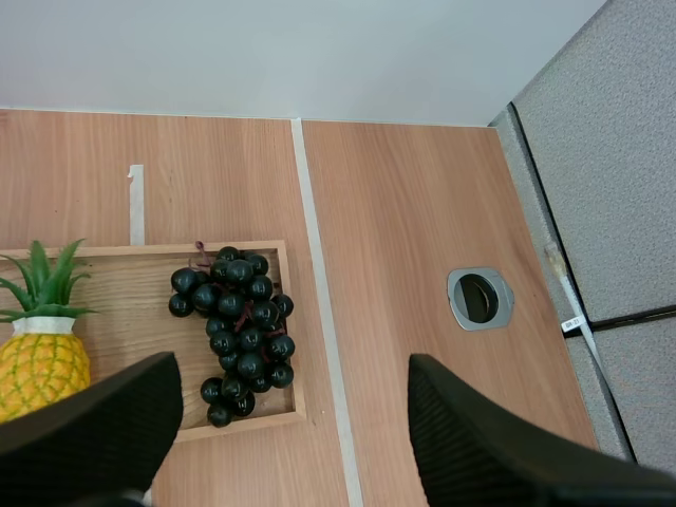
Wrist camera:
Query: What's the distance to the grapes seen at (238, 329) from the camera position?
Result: Approx. 32.3 centimetres.
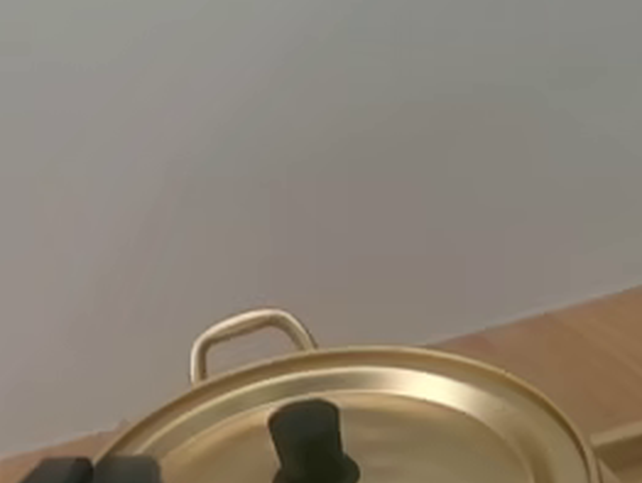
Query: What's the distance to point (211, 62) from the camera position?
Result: Approx. 45.8 centimetres.
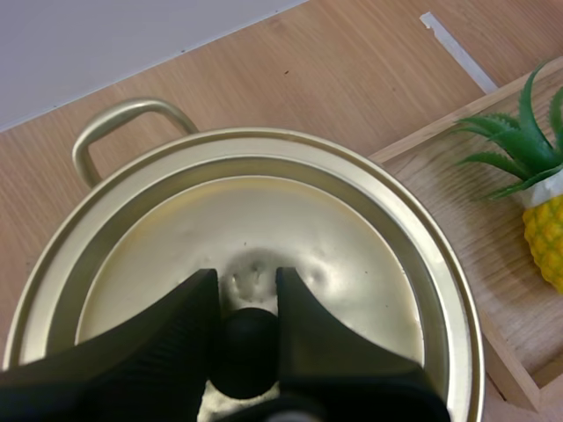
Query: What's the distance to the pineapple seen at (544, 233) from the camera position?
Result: Approx. 18.0 centimetres.
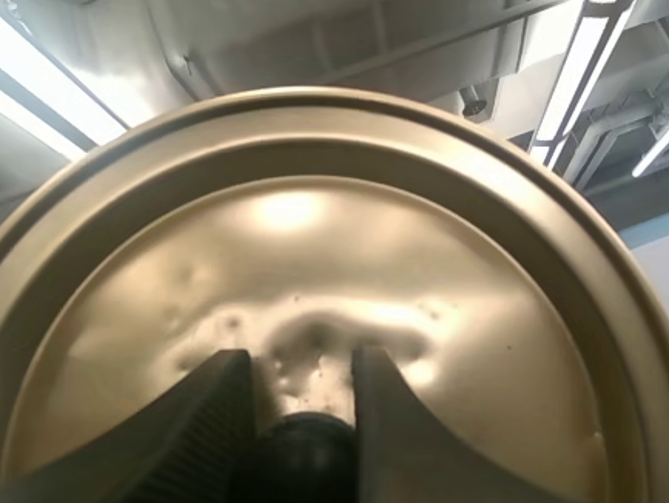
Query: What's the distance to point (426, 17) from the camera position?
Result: Approx. 203.3 centimetres.
